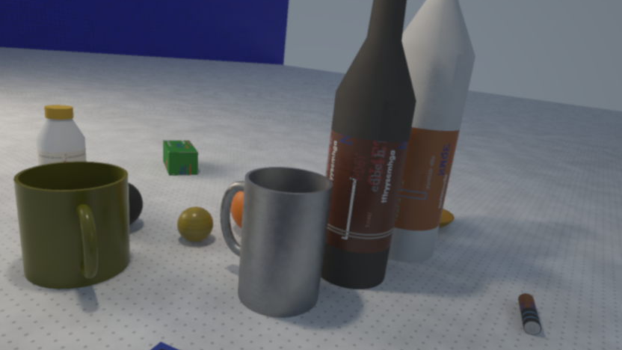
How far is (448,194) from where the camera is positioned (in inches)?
29.38

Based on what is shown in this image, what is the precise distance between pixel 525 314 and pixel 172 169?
0.54 metres

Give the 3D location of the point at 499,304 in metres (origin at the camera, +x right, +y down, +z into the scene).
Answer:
(0.188, 0.129, 0.408)

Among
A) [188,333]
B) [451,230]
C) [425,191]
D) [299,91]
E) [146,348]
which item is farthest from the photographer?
[299,91]

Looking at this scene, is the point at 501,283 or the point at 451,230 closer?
the point at 501,283

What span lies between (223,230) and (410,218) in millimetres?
205

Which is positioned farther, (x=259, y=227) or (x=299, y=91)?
(x=299, y=91)

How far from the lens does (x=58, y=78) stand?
172.8cm

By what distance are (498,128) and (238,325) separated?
5.409 ft

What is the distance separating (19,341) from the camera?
292 mm

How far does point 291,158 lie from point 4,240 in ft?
1.76

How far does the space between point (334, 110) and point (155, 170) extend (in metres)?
0.42

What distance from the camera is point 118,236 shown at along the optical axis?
1.236ft

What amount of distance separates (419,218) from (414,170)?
0.182 feet

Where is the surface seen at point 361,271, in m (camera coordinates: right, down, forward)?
(0.049, 0.094, 0.400)

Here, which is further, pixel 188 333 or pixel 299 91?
pixel 299 91

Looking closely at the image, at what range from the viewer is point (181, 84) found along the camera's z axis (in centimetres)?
204.2

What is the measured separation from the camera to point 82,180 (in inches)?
16.31

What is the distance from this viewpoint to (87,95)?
4.565 ft

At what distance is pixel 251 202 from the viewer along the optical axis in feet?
1.09

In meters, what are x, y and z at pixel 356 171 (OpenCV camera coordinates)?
(0.042, -0.003, 0.373)

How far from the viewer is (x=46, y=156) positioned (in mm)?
487

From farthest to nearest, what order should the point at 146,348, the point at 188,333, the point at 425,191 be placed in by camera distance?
the point at 425,191
the point at 188,333
the point at 146,348
